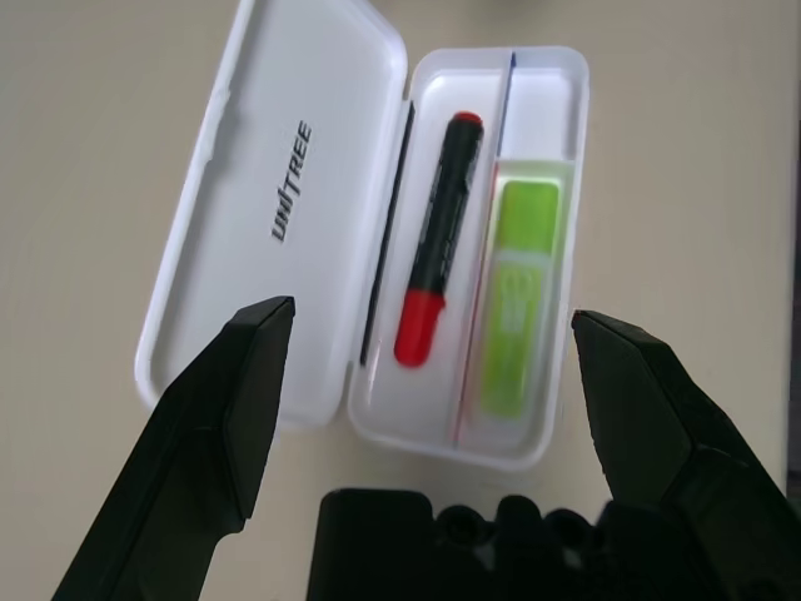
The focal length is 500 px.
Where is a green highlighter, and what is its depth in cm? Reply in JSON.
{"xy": [530, 203], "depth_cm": 21.9}
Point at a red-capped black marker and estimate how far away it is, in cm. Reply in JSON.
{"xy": [423, 301], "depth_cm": 21.3}
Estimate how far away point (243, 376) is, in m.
0.087
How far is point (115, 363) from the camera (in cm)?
25.7
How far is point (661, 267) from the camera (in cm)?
20.4
